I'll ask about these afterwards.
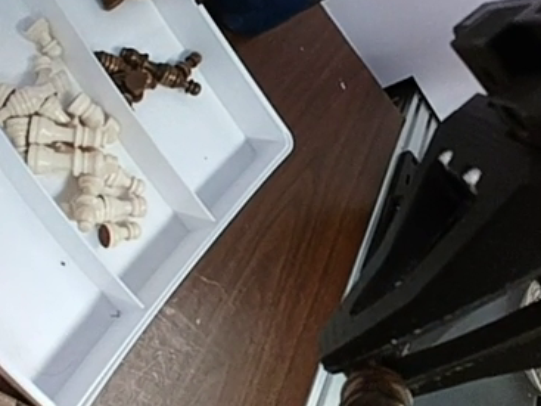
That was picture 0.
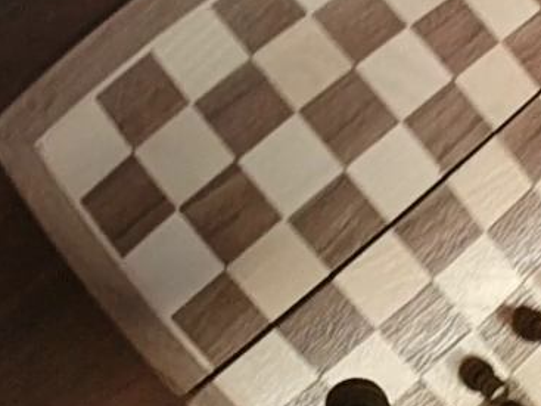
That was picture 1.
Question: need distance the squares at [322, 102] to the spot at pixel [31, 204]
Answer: 0.130 metres.

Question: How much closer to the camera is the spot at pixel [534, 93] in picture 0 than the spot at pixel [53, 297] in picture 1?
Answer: 0.137 metres.

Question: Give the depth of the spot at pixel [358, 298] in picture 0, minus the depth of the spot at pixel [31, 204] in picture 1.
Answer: -0.065 metres.

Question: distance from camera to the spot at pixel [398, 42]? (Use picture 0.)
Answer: 0.596 metres.

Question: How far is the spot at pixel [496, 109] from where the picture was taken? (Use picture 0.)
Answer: 0.105 metres.

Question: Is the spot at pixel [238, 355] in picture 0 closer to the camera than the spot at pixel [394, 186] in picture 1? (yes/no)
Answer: No.

